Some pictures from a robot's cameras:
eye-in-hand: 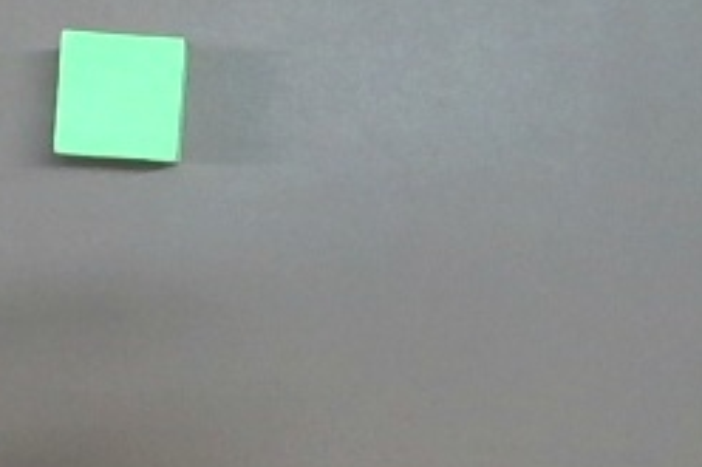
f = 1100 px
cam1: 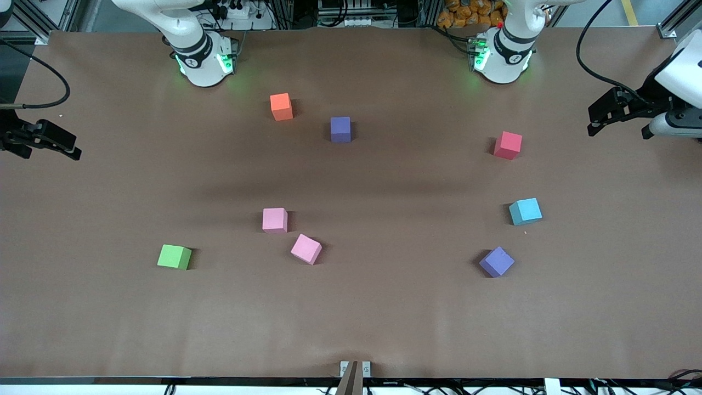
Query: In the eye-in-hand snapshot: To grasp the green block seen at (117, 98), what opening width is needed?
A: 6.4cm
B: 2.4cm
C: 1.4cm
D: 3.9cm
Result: A: 6.4cm
